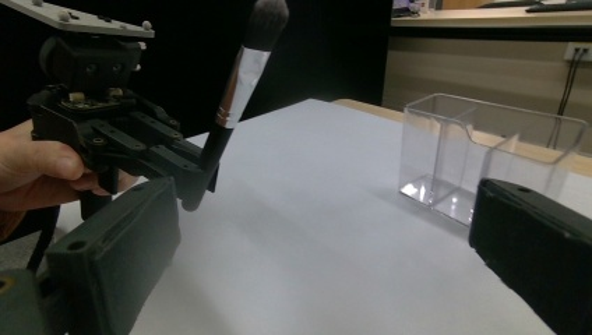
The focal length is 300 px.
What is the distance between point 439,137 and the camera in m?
0.27

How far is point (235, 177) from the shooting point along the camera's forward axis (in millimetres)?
401

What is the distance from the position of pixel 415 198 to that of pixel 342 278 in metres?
0.13

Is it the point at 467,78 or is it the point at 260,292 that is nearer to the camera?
the point at 260,292

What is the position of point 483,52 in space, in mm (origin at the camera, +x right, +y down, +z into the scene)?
(823, -503, 1308)

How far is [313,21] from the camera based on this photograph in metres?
1.08

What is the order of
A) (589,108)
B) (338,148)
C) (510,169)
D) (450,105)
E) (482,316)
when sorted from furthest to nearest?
(589,108) > (338,148) > (450,105) > (510,169) > (482,316)

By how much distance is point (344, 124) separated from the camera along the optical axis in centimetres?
52.8

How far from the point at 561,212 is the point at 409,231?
22.9cm

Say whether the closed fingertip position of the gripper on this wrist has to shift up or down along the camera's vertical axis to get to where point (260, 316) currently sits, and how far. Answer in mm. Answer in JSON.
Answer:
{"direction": "down", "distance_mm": 101}

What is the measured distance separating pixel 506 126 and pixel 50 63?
1.178 feet

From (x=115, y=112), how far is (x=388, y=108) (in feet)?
5.71

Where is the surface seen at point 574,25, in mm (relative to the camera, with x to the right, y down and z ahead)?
(744, -378, 803)

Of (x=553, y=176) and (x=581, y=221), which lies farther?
(x=553, y=176)

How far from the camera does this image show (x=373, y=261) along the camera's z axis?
0.26 metres

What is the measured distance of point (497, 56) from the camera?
127.6cm

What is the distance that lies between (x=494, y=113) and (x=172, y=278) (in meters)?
0.33

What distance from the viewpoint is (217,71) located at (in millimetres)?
850

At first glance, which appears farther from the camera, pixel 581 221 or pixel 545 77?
pixel 545 77

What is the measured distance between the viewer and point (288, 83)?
1.07 metres

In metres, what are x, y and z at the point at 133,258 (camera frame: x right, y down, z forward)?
(-0.035, 0.020, 0.065)

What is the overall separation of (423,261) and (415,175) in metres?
0.09

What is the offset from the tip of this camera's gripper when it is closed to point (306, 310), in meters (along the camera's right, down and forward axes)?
(0.000, 0.097, 0.111)

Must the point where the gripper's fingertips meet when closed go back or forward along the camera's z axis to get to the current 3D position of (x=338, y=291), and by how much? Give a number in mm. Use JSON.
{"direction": "forward", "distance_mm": 122}

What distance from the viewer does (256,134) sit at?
1.724 feet

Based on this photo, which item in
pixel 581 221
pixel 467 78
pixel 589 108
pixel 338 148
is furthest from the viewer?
pixel 467 78

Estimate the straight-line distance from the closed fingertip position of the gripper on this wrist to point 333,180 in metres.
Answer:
0.26
